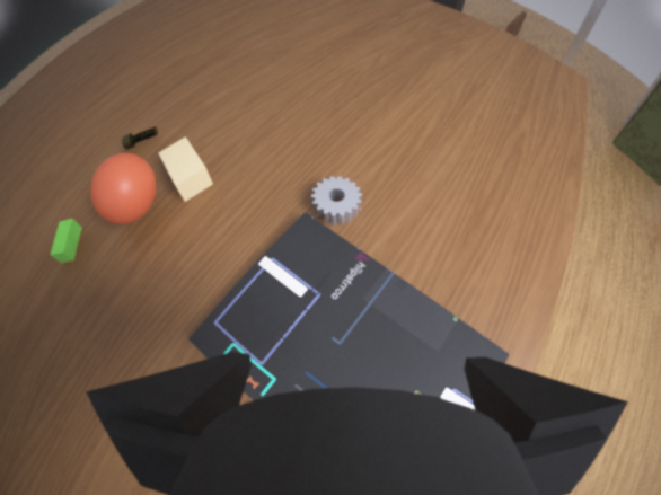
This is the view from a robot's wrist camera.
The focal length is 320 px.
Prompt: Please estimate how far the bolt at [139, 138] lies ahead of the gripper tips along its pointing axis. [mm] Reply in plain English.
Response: The fingertips would draw even with the bolt at [139, 138] after a forward move of 231 mm.

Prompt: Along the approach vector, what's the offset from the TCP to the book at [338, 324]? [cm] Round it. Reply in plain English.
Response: Along the gripper's pointing direction, the book at [338, 324] lies ahead of the fingertips by 11 cm.

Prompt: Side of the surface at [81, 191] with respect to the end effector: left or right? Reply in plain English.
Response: For alignment with the surface at [81, 191], the direction of travel is left.

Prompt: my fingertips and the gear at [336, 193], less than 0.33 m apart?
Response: Yes

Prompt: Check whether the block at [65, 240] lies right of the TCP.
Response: No

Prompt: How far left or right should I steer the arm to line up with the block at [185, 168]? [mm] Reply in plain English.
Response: Seen from the wrist camera, the block at [185, 168] is offset from the fingertips by 162 mm left.

